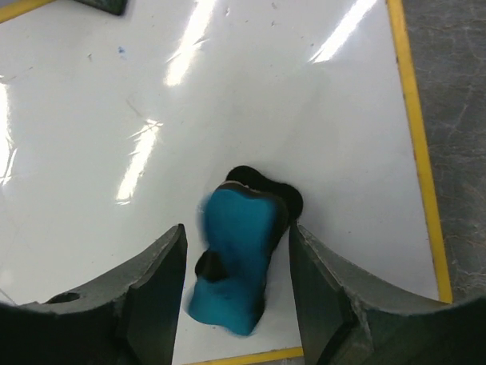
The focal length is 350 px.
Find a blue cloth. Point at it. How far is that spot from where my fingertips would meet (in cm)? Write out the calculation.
Where the fingertips would meet: at (237, 232), depth ≈ 15.0 cm
Blue cloth: at (239, 216), depth ≈ 14.3 cm
Forward = object depth - fingertip depth = 14.3 - 15.0 = -0.7 cm
Right of the fingertips ≈ 0.1 cm
Down from the fingertips ≈ -0.7 cm
Total distance = √(forward² + right² + down²) = √((-0.7)² + 0.1² + (-0.7)²) = 1.0 cm
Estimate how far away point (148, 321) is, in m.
0.085
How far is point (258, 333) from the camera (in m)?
0.195
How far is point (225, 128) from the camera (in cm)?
16.4
